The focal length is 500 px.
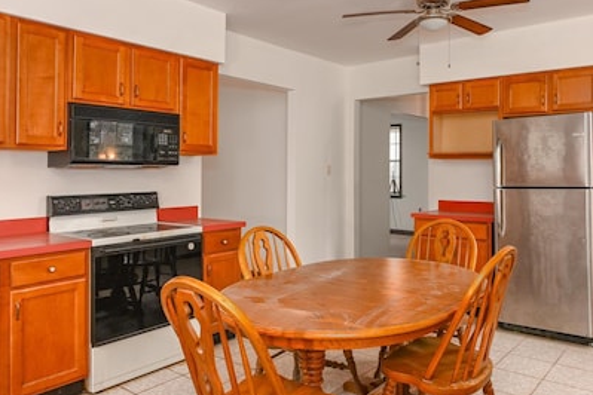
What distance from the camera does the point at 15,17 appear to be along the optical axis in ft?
9.66

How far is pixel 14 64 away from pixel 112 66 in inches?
22.1

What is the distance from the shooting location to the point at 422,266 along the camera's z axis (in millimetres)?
2719

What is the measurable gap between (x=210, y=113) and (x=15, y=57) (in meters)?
1.35

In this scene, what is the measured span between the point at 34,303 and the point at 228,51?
255cm

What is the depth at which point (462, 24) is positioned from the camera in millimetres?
3041

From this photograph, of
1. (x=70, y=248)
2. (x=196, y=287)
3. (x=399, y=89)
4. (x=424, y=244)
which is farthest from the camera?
(x=399, y=89)

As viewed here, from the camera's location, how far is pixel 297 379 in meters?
2.88

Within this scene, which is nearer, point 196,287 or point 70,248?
point 196,287

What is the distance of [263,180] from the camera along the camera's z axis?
215 inches

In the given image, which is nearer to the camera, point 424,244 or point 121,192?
point 121,192

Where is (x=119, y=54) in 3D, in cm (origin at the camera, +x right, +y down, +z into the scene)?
(-114, -94, 339)

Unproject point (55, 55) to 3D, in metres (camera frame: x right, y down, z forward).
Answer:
(-1.41, -0.85, 3.12)

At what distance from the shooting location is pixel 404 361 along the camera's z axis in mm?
2183

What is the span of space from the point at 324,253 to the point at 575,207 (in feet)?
8.99

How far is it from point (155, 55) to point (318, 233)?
2.64 m

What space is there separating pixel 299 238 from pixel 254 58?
1846 millimetres

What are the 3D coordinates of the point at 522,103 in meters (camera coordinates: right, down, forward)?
(1.90, -0.79, 4.02)

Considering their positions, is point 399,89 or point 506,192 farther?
point 399,89

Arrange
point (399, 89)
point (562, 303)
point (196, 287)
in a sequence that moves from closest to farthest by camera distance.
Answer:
point (196, 287)
point (562, 303)
point (399, 89)

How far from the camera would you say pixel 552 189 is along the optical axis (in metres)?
3.58

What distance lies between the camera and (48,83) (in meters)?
3.11

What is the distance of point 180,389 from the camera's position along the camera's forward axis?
10.1ft
